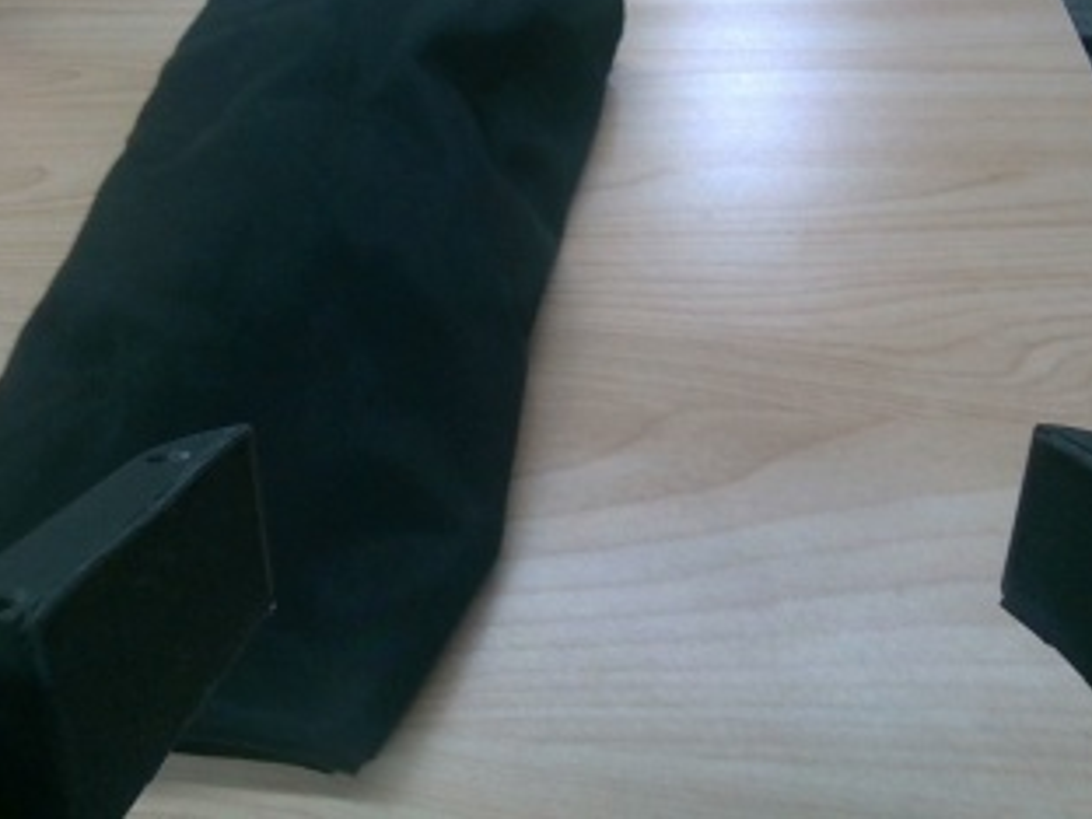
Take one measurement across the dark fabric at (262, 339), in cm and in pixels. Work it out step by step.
Real span ≈ 12.5 cm
Opposite edges: (81, 235), (505, 480)
Span in the image = √((505 - 81)² + (480 - 235)²) = 490 px
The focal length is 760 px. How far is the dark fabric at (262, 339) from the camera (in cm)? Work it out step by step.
Depth = focal length · real span / span in the image = 760 · 12.5 / 490 = 19.4 cm
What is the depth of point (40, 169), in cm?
28.9
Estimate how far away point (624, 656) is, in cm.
17.0
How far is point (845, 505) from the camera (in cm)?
18.6
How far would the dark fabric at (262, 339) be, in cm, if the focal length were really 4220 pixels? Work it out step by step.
Depth = focal length · real span / span in the image = 4220 · 12.5 / 490 = 107.7 cm
